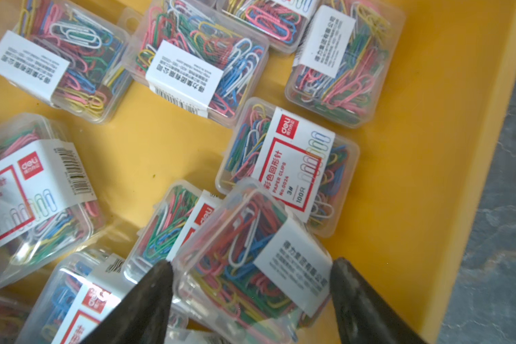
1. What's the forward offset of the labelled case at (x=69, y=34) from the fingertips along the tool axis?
Looks like 6.9 centimetres.
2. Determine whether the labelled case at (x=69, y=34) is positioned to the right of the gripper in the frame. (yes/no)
No
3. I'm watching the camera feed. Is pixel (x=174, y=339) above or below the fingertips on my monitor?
Pixel (x=174, y=339) appears below the fingertips in the 2D image.
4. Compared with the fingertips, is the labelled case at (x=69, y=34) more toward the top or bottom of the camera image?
The labelled case at (x=69, y=34) is closer to the top edge than the fingertips.
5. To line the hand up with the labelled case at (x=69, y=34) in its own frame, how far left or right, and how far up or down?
You'd move 9.9 centimetres to the left and 8.0 centimetres up.
